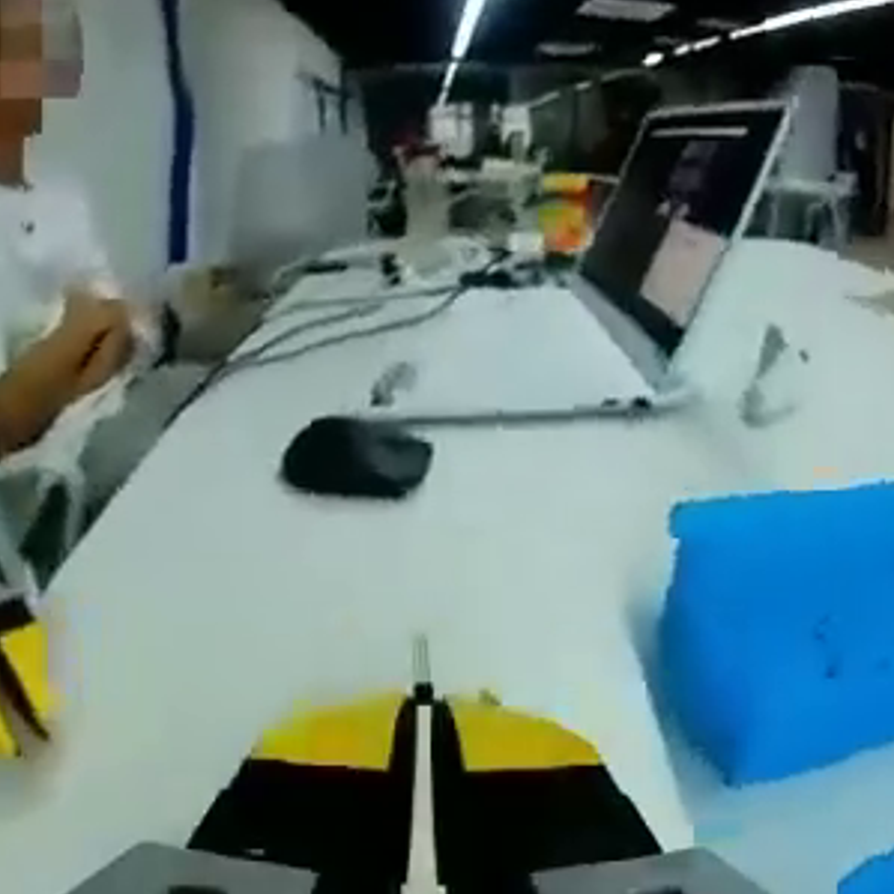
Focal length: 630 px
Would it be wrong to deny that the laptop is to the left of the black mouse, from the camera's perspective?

no

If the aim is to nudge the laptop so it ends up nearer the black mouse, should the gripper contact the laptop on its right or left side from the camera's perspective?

right

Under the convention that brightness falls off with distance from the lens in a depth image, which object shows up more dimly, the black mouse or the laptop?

the laptop

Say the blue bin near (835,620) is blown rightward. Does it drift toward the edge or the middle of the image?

the edge

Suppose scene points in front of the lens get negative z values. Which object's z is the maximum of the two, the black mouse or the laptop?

the black mouse

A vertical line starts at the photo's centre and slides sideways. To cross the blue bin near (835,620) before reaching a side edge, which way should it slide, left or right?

right

